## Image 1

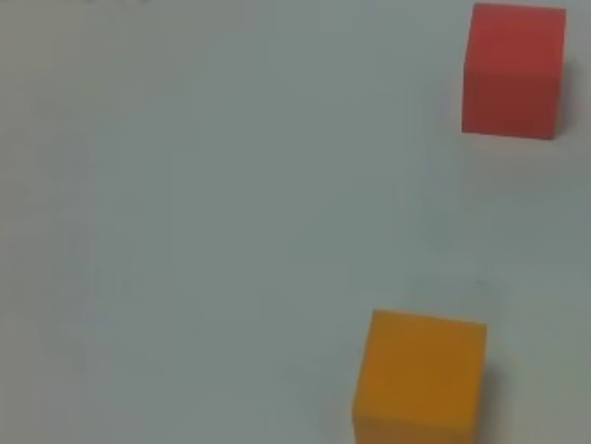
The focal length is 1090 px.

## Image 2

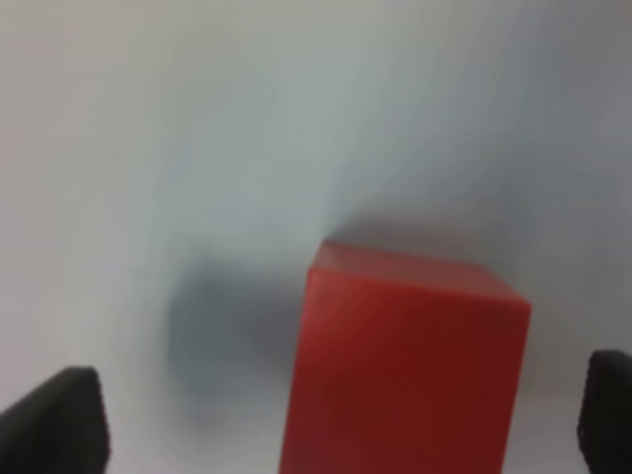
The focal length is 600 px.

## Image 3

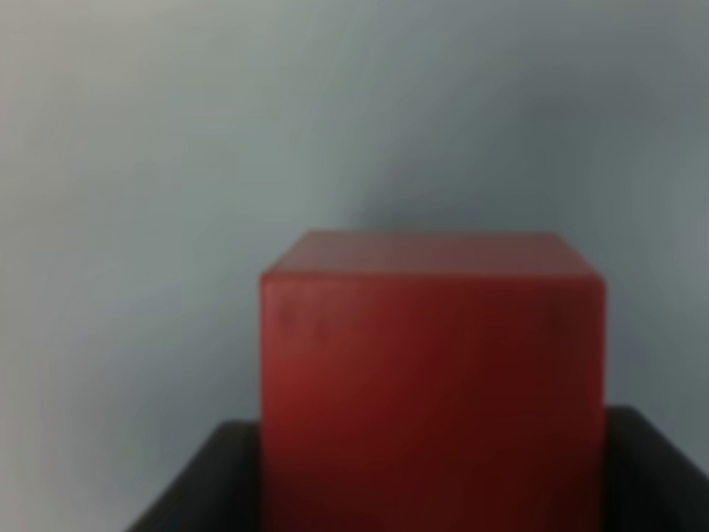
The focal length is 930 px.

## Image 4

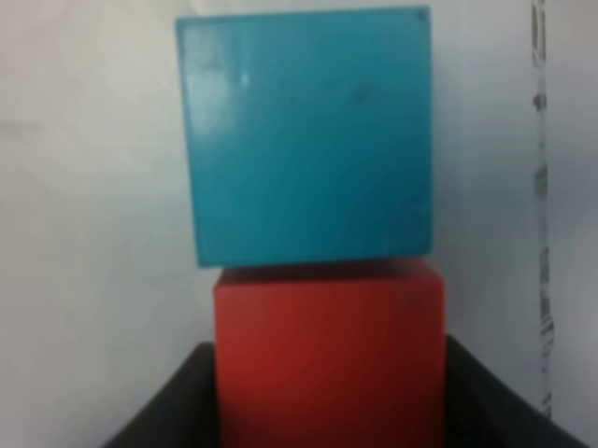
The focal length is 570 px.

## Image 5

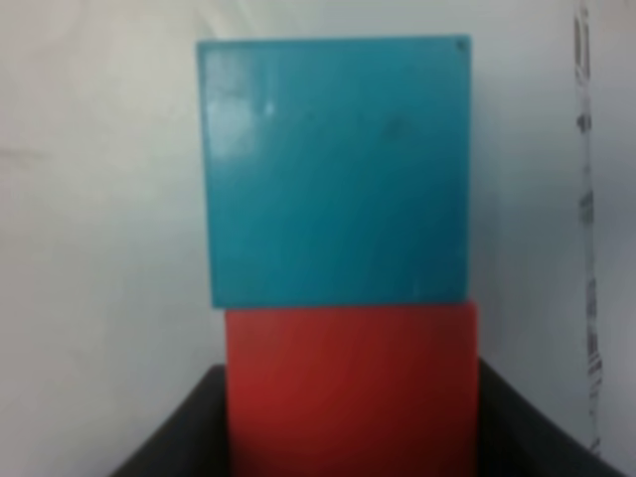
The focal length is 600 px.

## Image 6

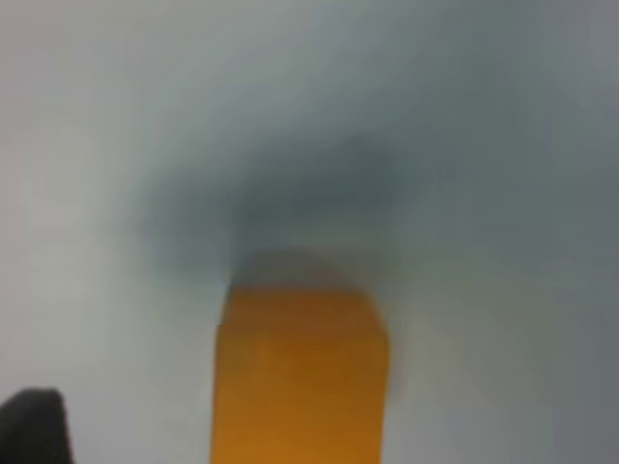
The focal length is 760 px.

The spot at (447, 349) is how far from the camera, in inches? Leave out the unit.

8.3

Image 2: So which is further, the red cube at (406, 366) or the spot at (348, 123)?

spot at (348, 123)

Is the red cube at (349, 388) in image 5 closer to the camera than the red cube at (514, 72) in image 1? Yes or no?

Yes.

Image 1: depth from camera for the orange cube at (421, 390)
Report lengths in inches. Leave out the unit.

13.9

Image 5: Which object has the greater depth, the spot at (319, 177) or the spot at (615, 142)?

spot at (615, 142)

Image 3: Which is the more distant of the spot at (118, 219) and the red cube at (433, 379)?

spot at (118, 219)

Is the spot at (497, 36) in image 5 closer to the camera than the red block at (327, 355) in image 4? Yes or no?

No.

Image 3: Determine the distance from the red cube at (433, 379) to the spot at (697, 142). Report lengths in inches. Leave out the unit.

4.2

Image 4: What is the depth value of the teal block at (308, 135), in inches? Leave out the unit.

3.5

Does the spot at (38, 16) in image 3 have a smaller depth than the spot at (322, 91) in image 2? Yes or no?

No.

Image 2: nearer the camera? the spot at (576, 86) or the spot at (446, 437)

spot at (446, 437)

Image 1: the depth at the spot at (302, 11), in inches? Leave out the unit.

20.7

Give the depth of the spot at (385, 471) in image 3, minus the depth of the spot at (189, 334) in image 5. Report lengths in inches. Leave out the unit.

-0.8

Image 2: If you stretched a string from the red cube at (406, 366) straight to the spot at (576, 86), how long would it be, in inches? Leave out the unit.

3.0

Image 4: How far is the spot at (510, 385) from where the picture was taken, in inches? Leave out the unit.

4.2

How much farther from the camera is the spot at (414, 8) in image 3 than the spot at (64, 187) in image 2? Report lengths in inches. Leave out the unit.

1.2

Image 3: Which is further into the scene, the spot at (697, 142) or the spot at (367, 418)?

spot at (697, 142)

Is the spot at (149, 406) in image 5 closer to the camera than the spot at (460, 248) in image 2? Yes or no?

Yes.

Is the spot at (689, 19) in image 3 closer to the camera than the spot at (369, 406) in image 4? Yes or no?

No.

